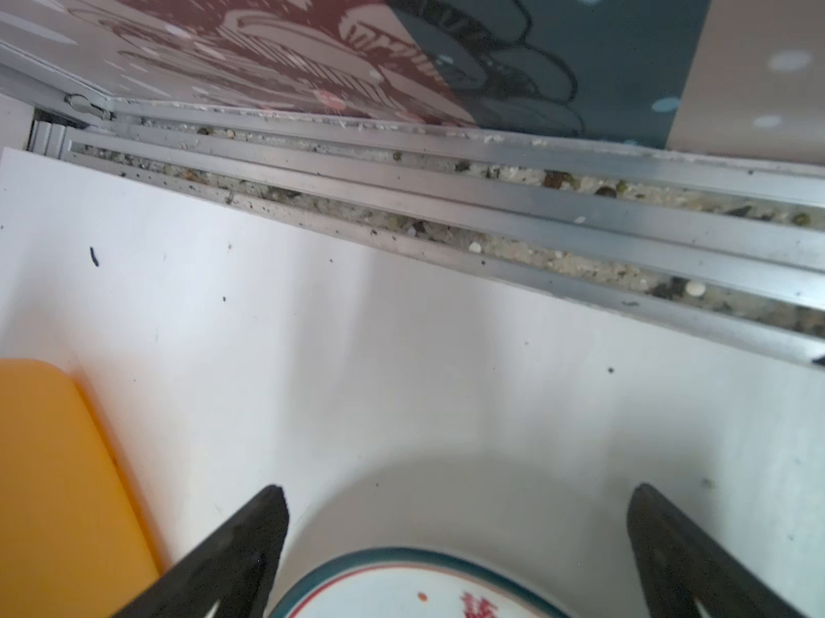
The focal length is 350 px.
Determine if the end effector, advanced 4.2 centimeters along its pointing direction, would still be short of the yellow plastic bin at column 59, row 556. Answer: No.
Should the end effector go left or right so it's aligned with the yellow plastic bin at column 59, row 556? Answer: Left.
